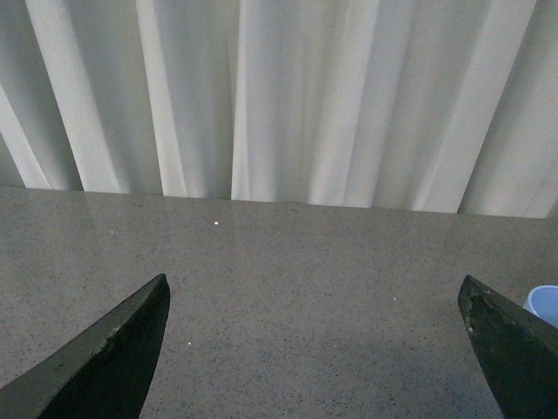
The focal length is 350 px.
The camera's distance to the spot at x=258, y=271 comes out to 19.9 in.
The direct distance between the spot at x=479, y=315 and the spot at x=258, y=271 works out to 16.9 in.
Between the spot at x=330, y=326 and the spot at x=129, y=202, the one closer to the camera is the spot at x=330, y=326.
